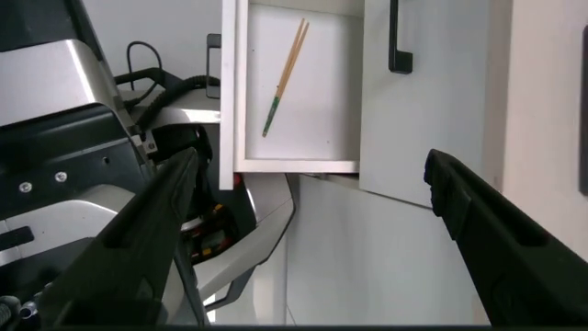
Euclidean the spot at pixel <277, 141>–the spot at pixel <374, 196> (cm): 23.4
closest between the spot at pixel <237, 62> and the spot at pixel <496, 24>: spot at pixel <496, 24>
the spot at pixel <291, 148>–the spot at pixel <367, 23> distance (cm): 25.9
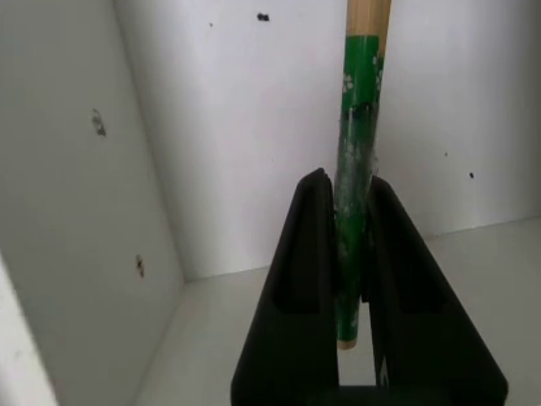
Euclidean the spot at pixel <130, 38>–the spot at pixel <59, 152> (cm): 9.8
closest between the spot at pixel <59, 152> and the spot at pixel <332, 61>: spot at pixel <59, 152>
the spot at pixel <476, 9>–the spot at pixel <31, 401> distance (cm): 23.1
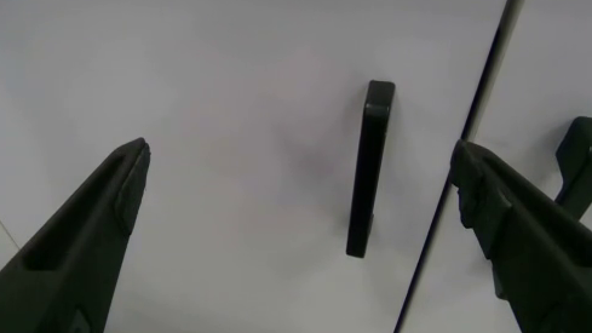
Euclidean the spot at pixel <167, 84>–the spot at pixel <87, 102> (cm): 6.7
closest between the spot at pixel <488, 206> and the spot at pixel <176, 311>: spot at pixel <488, 206>
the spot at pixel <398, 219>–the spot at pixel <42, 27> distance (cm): 23.4
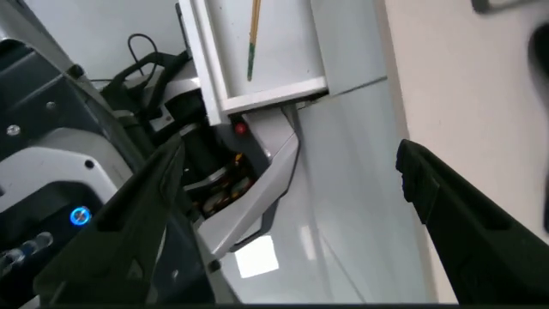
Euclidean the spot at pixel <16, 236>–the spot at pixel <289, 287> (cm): 96.5
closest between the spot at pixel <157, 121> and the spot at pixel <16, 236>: spot at pixel <16, 236>
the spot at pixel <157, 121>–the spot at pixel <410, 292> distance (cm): 77.3
